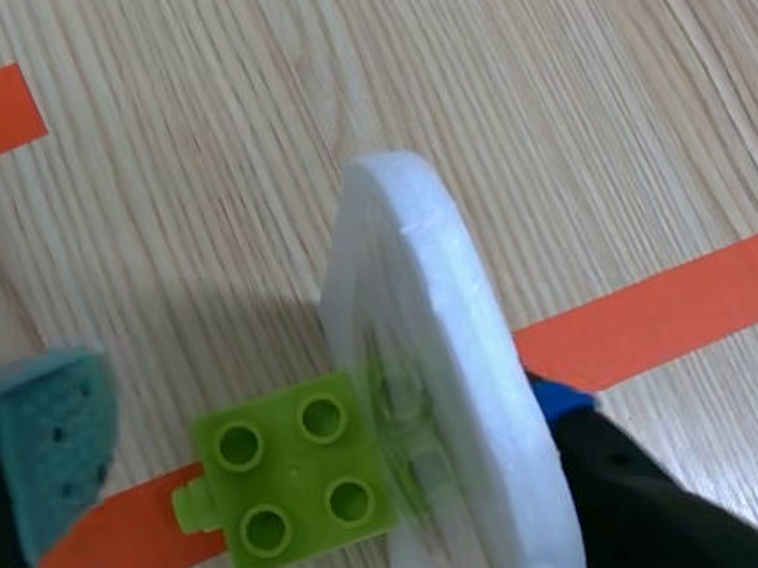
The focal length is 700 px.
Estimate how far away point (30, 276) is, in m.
0.160
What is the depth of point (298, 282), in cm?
16.6
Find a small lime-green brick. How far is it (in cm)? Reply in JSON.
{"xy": [298, 478], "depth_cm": 13.7}
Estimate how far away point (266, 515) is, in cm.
13.6
